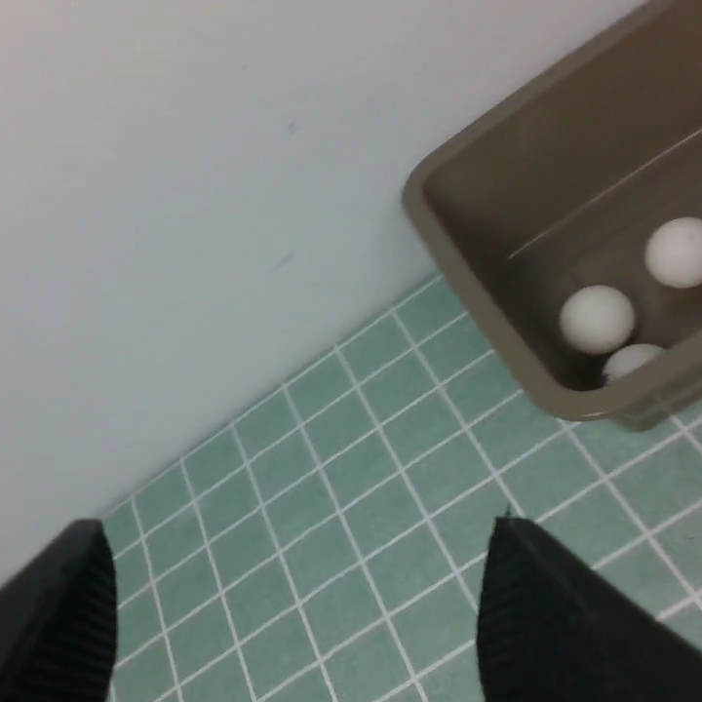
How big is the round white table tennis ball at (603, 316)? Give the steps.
Actual size ≈ 4.0 cm
Opposite edges: (565, 336), (630, 303)
Apparent size = sqrt((630 - 565)^2 + (336 - 303)^2) = 73 px
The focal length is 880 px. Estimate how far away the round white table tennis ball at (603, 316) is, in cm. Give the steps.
Distance from the camera = focal length * actual size / apparent size = 880 * 4.0 / 73 = 48.2 cm
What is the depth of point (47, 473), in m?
0.63
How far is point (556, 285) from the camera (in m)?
0.57
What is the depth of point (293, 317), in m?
0.61
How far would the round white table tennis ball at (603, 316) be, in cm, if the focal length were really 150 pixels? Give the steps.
Distance from the camera = focal length * actual size / apparent size = 150 * 4.0 / 73 = 8.2 cm
